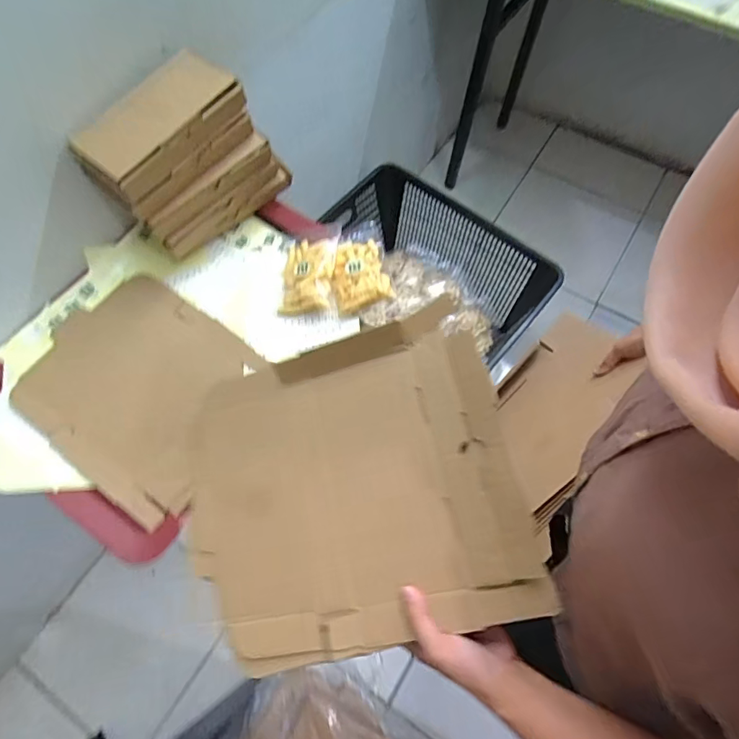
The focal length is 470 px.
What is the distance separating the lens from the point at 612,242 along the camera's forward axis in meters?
1.68

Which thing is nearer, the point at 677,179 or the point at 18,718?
the point at 18,718

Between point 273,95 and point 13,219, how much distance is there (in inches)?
25.89

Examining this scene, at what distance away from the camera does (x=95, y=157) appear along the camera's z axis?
59.1 centimetres

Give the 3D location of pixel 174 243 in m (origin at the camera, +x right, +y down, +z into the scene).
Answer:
(-0.275, -0.177, 0.658)

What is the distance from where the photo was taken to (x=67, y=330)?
0.66 metres

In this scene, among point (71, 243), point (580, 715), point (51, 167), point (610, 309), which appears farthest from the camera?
point (610, 309)

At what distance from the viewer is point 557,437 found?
2.076 feet

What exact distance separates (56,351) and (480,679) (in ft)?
2.14

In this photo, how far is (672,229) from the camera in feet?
0.64

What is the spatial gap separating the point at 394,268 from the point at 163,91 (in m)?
0.85

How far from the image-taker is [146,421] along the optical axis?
61.9 cm

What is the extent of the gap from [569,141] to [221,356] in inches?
63.54

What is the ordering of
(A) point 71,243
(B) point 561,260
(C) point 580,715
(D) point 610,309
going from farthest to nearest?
(B) point 561,260, (D) point 610,309, (A) point 71,243, (C) point 580,715

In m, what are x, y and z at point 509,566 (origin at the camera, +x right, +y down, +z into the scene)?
(0.105, 0.148, 0.349)

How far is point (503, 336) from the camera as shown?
4.295 feet

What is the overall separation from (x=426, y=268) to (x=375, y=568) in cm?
108.1

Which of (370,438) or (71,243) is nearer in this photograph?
(370,438)

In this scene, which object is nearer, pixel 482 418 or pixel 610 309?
pixel 482 418

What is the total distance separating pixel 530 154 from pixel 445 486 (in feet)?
6.11

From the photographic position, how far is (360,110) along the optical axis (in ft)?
4.20

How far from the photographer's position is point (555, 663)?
40.7 cm

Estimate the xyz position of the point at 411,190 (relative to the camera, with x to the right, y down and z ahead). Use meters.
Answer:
(0.113, -0.483, 1.253)
